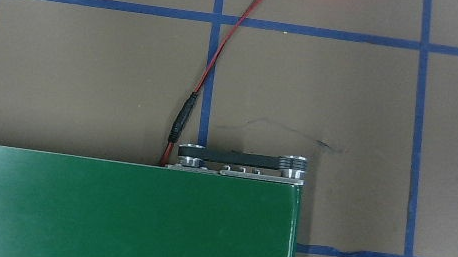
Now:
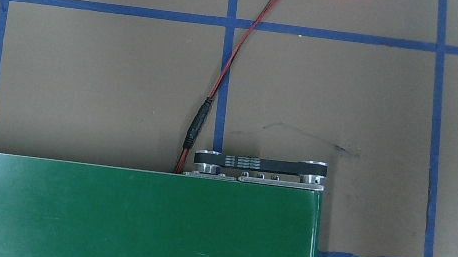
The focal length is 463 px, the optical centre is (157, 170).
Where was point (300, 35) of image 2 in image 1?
[285, 32]
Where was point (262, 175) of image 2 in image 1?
[243, 169]
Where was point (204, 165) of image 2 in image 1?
[187, 158]
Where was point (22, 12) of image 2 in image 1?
[11, 5]
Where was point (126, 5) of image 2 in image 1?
[114, 0]
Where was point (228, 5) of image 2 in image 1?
[214, 1]
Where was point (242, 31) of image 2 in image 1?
[228, 27]
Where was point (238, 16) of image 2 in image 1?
[224, 12]
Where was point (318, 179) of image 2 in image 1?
[298, 173]
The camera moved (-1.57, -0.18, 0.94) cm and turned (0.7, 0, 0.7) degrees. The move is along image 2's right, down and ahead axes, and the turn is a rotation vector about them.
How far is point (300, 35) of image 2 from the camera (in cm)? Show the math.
Match in image 1: (285, 32)
Lens distortion: small
Without the rotation = (285, 32) rotated by (-0.7, 0, -0.7) degrees = (283, 37)
Parallax in x = 283 - 300 = -17 px
Pixels from centre = 283 - 157 = 126 px
Depth = (focal length * move right - pixels from centre * move ahead) / parallax = (463 * (-1.57) - 126 * 0.94) / (-17) = (-726.91 - 118.44) / (-17) = -845.35 / (-17) = 49.7 cm
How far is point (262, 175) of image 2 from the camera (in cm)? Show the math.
Match in image 1: (243, 169)
Lens distortion: small
Without the rotation = (243, 169) rotated by (-0.7, 0, -0.7) degrees = (243, 174)
Parallax in x = 243 - 262 = -19 px
Pixels from centre = 243 - 157 = 86 px
Depth = (focal length * move right - pixels from centre * move ahead) / parallax = (463 * (-1.57) - 86 * 0.94) / (-19) = (-726.91 - 80.84) / (-19) = -807.75 / (-19) = 42.5 cm
